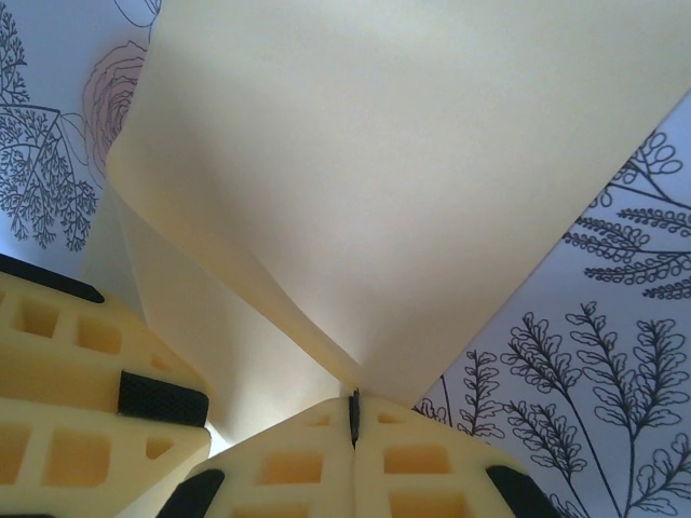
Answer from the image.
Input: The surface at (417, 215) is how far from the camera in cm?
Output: 8.2 centimeters
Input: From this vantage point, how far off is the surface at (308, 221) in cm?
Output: 9.2 centimeters
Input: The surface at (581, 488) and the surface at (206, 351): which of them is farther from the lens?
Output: The surface at (206, 351)
